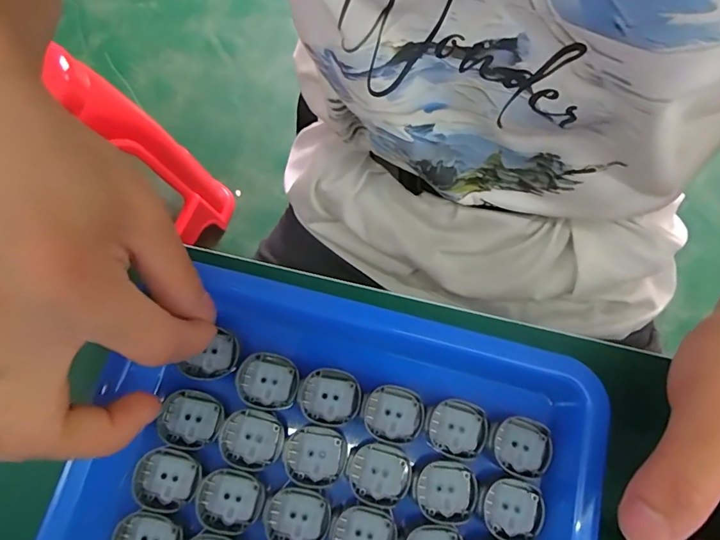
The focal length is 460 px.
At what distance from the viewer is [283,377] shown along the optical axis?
21.8cm

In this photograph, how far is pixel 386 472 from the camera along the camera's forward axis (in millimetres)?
207

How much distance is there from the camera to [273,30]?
1060 millimetres

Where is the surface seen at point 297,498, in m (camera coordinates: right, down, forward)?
(-0.028, 0.101, 0.203)

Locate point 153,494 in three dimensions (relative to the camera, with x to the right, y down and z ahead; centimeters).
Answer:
(-9.2, 10.0, 20.3)

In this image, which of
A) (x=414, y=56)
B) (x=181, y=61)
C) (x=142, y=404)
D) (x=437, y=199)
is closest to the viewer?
(x=142, y=404)

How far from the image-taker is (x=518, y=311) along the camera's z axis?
360 millimetres

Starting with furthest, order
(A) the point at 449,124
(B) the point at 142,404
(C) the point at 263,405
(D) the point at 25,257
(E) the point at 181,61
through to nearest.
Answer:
(E) the point at 181,61
(A) the point at 449,124
(C) the point at 263,405
(B) the point at 142,404
(D) the point at 25,257

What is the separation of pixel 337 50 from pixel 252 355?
0.542ft

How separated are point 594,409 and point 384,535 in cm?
10.6

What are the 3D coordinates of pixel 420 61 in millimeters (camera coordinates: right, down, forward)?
(32, -111, 242)

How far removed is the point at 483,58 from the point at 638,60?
0.241ft

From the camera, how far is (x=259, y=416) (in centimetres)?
21.2

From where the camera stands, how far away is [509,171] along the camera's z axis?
284 millimetres

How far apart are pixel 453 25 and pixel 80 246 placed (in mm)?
187

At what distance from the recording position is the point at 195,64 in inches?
41.67

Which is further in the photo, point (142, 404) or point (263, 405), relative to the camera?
point (263, 405)

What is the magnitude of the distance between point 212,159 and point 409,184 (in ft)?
2.49

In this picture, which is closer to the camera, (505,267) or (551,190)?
(551,190)

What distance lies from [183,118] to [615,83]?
0.98m

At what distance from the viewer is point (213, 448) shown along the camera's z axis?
0.680ft

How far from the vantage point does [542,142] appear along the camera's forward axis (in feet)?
0.83

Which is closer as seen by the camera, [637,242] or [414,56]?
[414,56]
